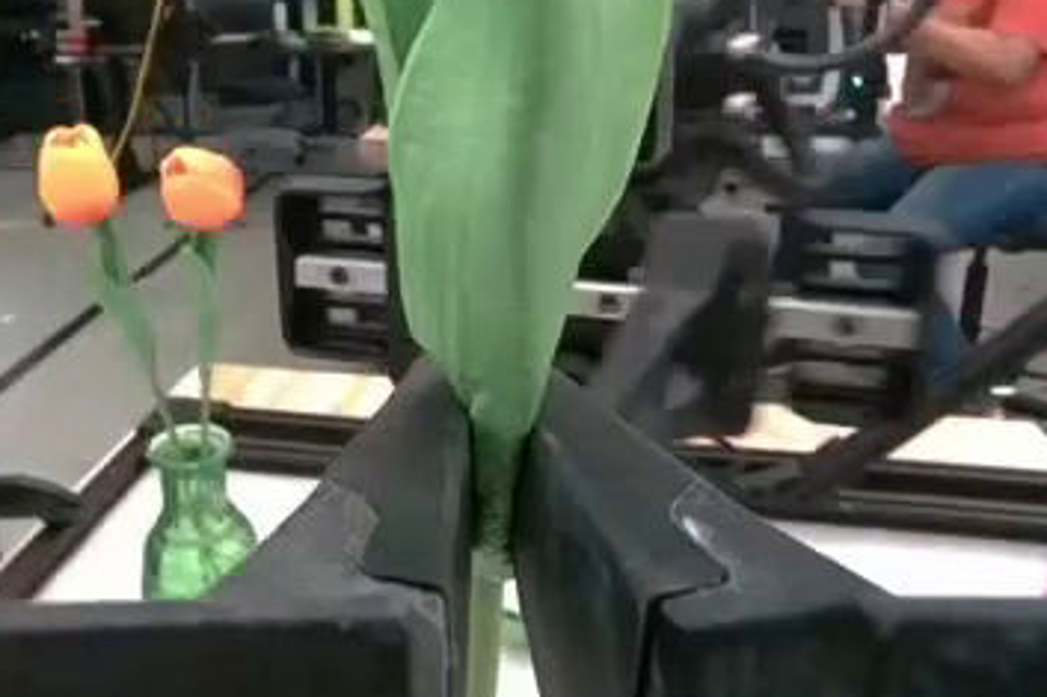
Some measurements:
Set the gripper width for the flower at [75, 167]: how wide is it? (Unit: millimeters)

33 millimeters

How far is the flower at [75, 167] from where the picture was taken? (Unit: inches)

16.6 inches

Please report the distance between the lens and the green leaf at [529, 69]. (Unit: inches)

3.3 inches

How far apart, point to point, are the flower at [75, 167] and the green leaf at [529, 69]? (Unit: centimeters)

37.3 centimeters

